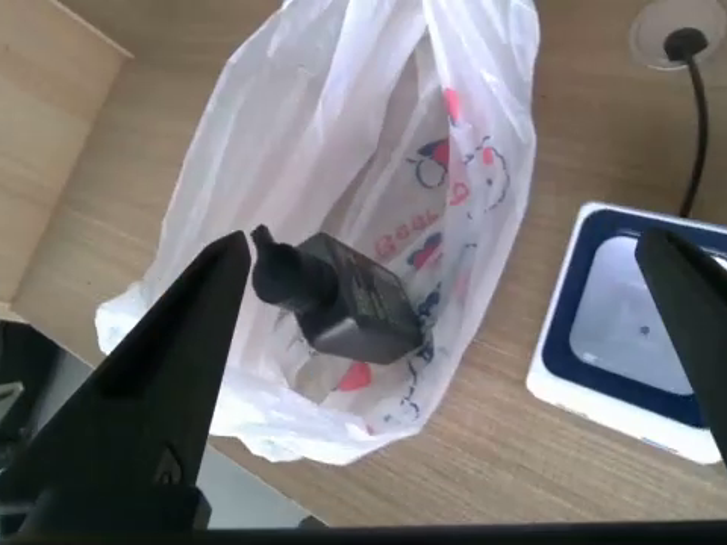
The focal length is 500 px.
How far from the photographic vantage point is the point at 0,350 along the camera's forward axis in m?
1.526

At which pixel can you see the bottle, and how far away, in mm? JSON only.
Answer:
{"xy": [344, 297], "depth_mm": 277}

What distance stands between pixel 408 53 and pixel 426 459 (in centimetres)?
30.2

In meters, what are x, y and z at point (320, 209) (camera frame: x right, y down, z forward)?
(-0.033, -0.051, 0.402)

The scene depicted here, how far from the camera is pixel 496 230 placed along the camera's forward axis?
293 mm

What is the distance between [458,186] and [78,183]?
476 millimetres

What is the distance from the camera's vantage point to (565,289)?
258 millimetres

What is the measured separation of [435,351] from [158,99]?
0.465 meters

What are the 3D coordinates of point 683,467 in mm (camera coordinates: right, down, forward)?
(180, 109, 264)

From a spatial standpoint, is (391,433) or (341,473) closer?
(391,433)

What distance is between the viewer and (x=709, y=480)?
0.841 feet

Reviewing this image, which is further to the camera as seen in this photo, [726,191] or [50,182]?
[50,182]

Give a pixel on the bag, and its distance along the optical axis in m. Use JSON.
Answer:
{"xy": [370, 167], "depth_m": 0.407}

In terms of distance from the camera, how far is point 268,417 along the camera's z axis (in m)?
0.246

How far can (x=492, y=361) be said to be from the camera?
1.083 feet

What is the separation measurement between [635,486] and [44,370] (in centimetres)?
180.2

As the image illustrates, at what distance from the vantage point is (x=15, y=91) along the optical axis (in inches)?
21.46

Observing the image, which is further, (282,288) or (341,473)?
(341,473)

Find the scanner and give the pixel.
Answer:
[661,341]

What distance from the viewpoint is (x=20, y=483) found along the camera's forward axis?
66mm
